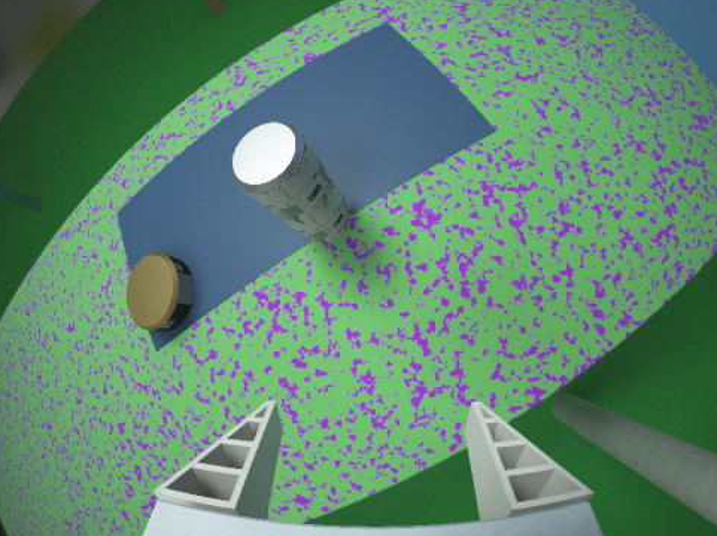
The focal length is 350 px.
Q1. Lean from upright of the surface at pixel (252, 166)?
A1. 90°

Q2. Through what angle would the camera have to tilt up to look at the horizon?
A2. 73°

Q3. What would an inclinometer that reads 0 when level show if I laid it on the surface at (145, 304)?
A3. 0°

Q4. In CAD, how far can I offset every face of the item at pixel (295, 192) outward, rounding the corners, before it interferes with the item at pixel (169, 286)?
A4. 13.4 centimeters

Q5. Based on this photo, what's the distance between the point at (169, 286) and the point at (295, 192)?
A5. 19.6 centimeters

